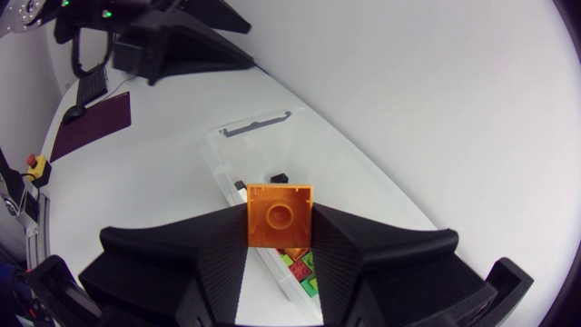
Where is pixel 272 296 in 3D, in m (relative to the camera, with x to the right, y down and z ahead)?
(-0.016, 0.236, 0.281)

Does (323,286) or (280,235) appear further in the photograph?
(280,235)

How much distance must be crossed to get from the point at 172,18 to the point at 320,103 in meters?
0.604

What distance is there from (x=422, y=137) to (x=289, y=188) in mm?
461

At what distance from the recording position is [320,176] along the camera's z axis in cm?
35.4

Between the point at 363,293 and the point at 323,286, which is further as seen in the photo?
the point at 323,286

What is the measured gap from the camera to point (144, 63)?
97 mm

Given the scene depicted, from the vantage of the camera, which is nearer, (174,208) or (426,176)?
(174,208)

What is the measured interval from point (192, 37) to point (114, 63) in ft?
0.179

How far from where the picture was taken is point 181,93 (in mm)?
651

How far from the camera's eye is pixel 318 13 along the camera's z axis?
0.518 m

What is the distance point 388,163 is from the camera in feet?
1.716

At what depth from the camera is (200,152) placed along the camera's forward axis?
477mm

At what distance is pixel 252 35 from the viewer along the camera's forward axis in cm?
83.7

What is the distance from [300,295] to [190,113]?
0.575m

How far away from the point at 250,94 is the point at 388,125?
463 millimetres

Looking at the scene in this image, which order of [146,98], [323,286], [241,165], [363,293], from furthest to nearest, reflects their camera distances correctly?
[146,98] > [241,165] > [323,286] > [363,293]

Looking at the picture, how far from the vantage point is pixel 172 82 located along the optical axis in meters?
0.700

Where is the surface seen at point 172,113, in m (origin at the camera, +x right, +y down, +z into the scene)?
(-0.338, -0.120, 0.563)

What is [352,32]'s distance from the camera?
46.2 centimetres

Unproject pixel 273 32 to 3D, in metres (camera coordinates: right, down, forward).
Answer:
(-0.034, -0.477, 0.716)

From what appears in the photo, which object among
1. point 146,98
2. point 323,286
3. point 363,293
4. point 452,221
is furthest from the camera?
point 146,98
